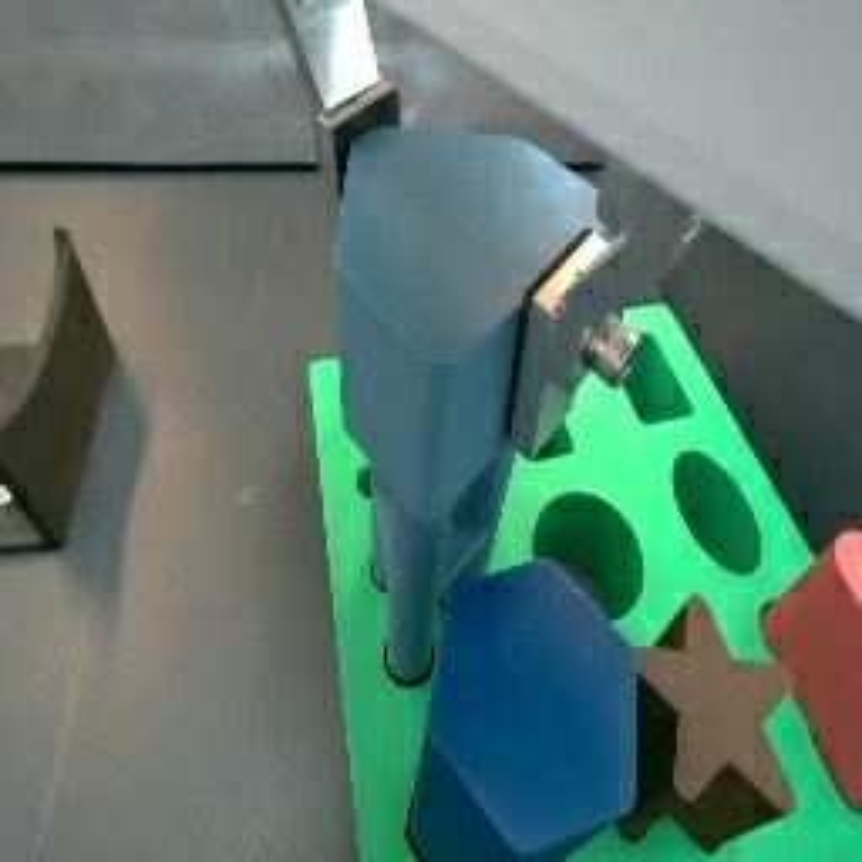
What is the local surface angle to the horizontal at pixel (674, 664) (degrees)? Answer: 1 degree
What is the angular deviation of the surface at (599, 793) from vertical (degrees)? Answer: 88 degrees
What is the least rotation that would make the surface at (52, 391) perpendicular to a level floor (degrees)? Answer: 1 degree
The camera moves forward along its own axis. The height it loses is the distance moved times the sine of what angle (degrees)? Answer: 51 degrees
